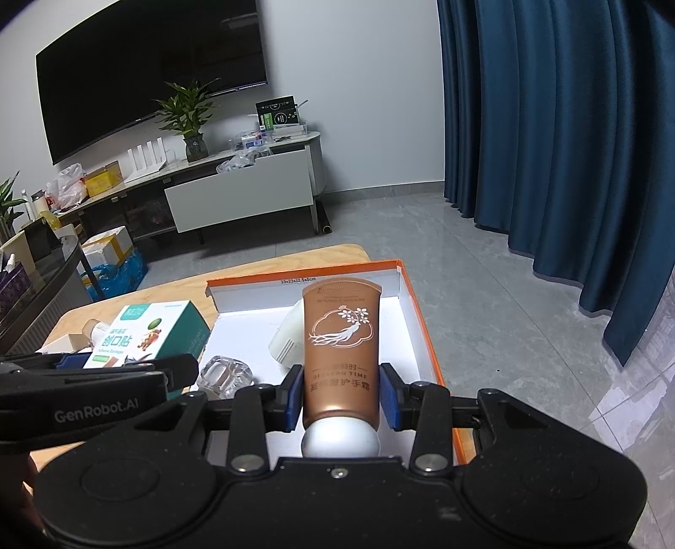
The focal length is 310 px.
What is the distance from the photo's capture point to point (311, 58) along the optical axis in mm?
1226

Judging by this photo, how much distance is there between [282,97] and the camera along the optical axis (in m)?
1.269

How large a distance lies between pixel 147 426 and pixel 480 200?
1.476 metres

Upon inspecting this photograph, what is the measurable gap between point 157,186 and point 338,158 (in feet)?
3.129

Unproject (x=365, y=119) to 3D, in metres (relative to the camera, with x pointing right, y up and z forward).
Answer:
(0.135, 0.932, 1.462)

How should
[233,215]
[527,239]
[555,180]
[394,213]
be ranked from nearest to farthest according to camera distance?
[555,180], [527,239], [233,215], [394,213]

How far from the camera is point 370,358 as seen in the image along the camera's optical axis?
0.448 feet

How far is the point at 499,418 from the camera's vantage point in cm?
7.0

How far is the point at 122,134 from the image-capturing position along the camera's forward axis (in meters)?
1.248

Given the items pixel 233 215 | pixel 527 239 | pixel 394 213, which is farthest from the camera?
pixel 394 213

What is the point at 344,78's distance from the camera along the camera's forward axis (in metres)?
1.309

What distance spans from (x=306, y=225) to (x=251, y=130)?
0.603m

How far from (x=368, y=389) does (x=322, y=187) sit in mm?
1375

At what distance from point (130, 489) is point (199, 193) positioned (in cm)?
130.4

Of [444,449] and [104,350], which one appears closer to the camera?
[444,449]

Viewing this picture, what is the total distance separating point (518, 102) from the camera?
0.908 meters

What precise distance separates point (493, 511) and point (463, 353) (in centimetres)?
79.6

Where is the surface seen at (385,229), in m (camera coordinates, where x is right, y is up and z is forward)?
(0.213, 0.309, 1.424)

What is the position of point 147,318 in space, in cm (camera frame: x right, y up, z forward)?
(-12.0, -1.4, 16.9)

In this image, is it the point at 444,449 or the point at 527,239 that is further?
the point at 527,239

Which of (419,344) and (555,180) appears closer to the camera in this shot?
(419,344)

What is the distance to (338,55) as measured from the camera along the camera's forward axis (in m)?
1.225

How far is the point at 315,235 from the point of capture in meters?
1.440
